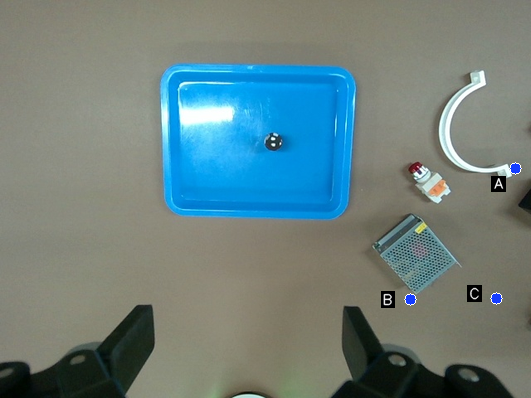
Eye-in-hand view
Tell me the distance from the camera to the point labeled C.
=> Depth: 647 millimetres.
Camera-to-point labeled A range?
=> Its depth is about 597 millimetres.
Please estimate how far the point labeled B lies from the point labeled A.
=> Around 319 millimetres, point to point.
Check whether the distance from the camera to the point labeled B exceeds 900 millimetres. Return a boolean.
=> false
